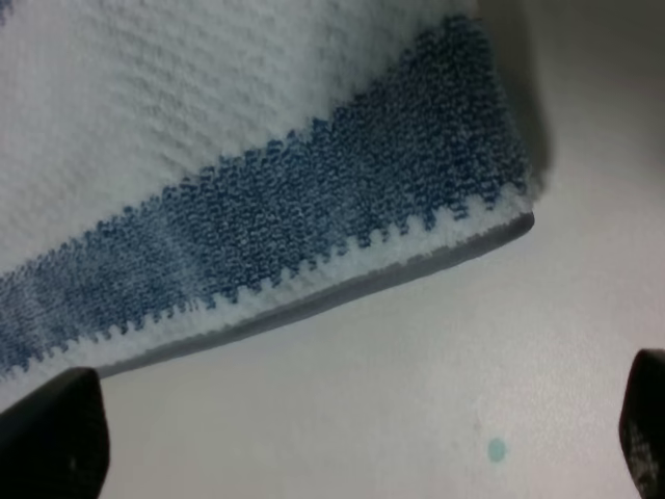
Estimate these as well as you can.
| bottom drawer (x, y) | bottom drawer not visible |
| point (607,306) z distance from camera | 0.196 m |
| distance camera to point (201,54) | 0.219 m |
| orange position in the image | no orange visible |
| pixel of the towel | (261,177) |
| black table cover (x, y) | black table cover not visible |
